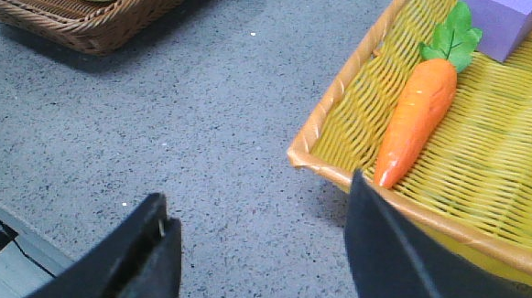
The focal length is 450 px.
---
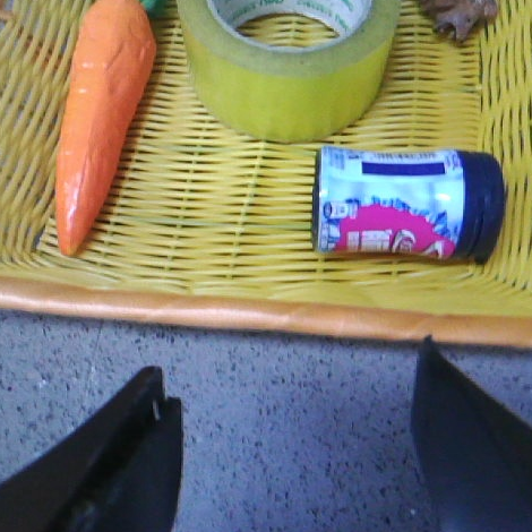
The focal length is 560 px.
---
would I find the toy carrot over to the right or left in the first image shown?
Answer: right
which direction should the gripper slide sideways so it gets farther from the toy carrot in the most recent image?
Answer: right
